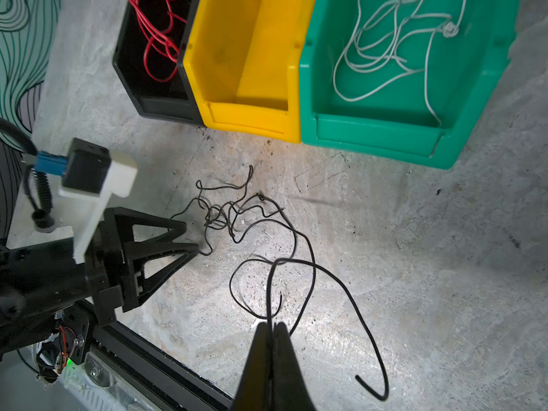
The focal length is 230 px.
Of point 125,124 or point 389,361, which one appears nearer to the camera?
point 389,361

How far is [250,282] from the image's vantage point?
0.853ft

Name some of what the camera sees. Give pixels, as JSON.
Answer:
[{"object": "black cable", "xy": [216, 219]}]

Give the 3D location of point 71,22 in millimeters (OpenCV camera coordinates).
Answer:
(-431, -362, 479)

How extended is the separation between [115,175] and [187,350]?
0.22 meters

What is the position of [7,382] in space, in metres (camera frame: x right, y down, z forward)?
(-0.507, 0.313, 0.434)

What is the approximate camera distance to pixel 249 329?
0.26 meters

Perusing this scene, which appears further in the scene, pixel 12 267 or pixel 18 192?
pixel 18 192

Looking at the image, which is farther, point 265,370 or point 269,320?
point 269,320

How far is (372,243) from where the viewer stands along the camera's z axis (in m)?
0.21

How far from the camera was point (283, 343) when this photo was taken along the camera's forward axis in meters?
0.08

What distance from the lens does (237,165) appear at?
0.28 metres

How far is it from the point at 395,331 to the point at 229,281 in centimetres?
17.1

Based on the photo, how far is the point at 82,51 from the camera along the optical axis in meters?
0.45

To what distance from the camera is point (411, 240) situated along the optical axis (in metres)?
0.20

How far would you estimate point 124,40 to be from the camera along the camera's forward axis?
27.0 centimetres

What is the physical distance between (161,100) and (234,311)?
0.832 feet

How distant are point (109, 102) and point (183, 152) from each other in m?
0.21
